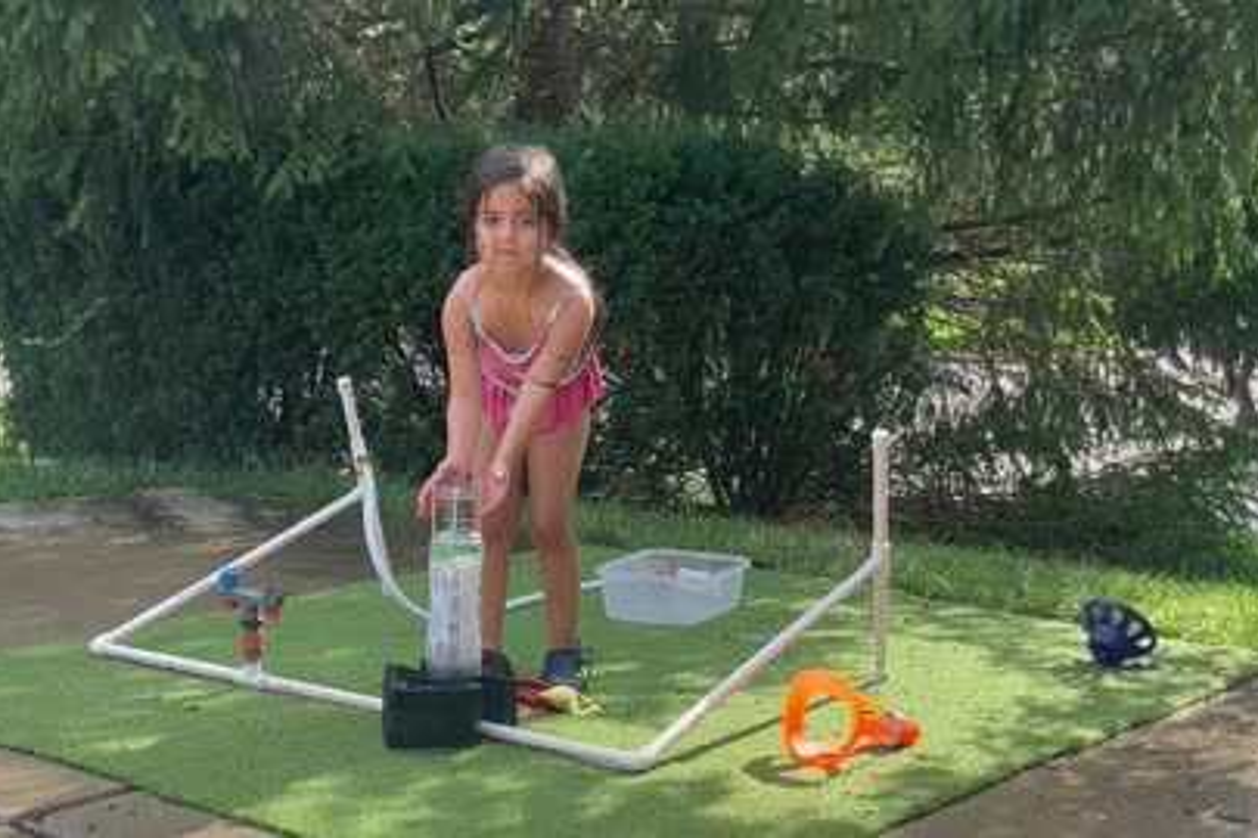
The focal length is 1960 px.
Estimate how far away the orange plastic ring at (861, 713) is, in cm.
485.5
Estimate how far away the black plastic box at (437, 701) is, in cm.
493.8
